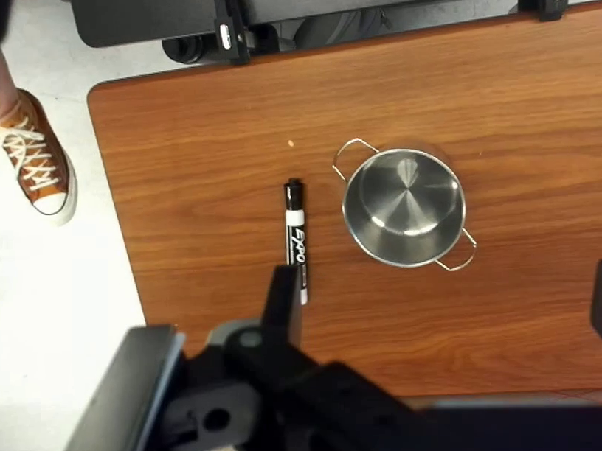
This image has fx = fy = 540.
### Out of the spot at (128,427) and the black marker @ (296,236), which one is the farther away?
black marker @ (296,236)

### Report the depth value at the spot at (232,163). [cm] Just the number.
51.0

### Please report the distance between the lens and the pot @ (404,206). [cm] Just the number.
47.2

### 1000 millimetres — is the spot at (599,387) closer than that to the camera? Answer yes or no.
yes

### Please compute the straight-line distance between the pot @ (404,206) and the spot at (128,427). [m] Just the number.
0.405

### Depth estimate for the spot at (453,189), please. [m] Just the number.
0.433

